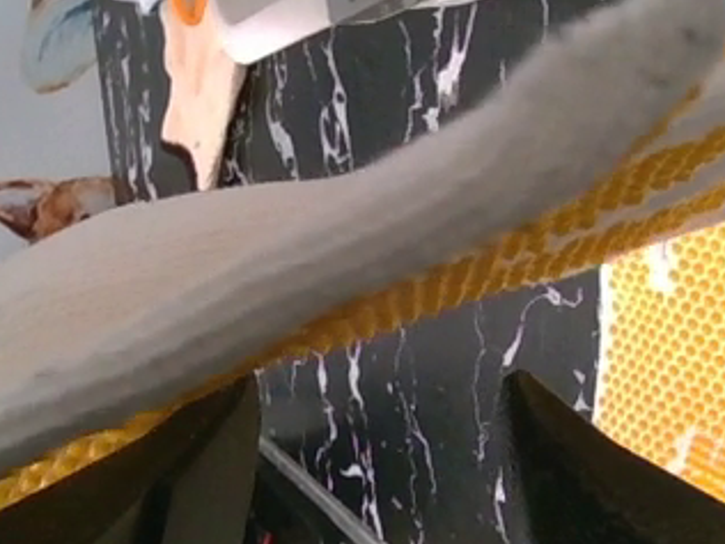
Along the camera's viewing axis, the spot at <159, 83> is 56.7 cm out.
Checking the spot at <111, 63> against the spot at <203, 457>, the one with less depth is the spot at <203, 457>.
The distance between the lens and the spot at <487, 457> is 32.4 cm.
Taking depth into account, the spot at <111, 63> and the spot at <526, 14> are 45.7 cm apart.
The spot at <526, 476> appears at a camera distance of 12.0 cm.
Out of the spot at <526, 14> and the spot at <698, 494>, closest to the camera is the spot at <698, 494>.
